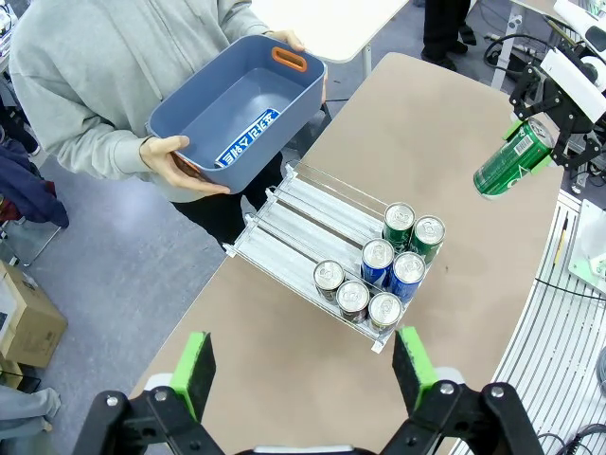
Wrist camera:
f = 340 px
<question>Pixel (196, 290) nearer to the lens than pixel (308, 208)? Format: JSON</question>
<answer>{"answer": false}</answer>
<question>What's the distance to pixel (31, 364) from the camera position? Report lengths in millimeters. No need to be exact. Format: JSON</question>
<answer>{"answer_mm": 1444}</answer>
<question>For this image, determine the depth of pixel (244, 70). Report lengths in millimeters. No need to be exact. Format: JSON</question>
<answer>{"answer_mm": 637}</answer>
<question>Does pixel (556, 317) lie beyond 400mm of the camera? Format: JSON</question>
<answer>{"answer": true}</answer>
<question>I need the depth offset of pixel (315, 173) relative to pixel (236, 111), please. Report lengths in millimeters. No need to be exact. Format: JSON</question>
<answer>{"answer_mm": 159}</answer>
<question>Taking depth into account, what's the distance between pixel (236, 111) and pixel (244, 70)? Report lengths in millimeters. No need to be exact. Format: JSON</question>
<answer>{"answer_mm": 100}</answer>
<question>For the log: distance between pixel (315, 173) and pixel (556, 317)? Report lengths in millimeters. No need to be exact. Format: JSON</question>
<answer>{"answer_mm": 700}</answer>
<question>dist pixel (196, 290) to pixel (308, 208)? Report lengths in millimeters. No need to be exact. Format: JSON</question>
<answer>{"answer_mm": 1153}</answer>
